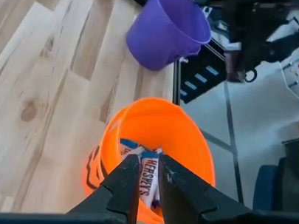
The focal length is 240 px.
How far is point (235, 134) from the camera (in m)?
2.43
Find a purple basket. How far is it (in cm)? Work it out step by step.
Location: (168, 30)
Endpoints: (143, 8), (190, 55)
Span in the image = √((190 − 143)² + (55 − 8)²) = 66 px
True span ≈ 12.2 cm
Distance = focal length × true span / span in the image = 240 × 12.2 / 66 = 44.4 cm
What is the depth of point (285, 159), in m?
1.34
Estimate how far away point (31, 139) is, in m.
0.31
